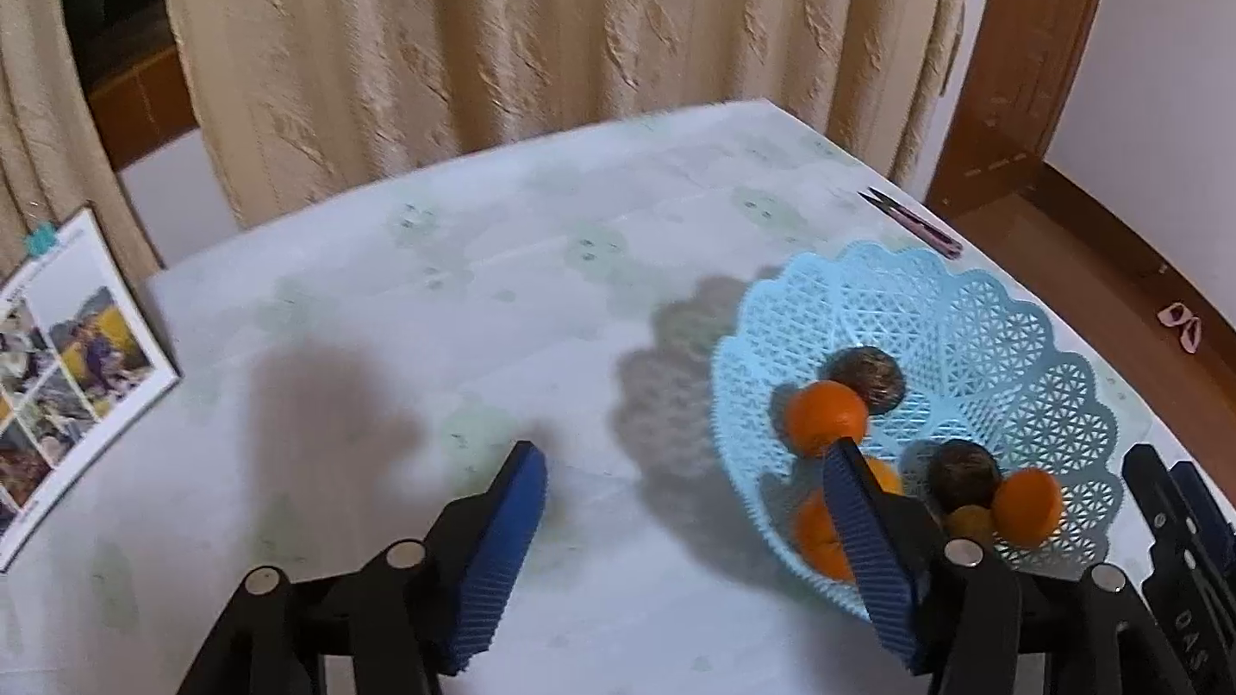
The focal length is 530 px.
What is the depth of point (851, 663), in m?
0.180
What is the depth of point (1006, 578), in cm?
6.4
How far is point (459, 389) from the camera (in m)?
0.267
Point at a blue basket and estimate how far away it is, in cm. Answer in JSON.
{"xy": [983, 370], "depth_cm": 27.5}
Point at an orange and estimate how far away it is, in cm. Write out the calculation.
Pixel: (826, 413)
Edges: (786, 430), (863, 402)
Size in the image = sqrt((863 - 786)**2 + (430 - 402)**2) = 82 px
Real size ~ 3.8 cm
Depth = focal length * real size / size in the image = 530 * 3.8 / 82 = 24.6 cm
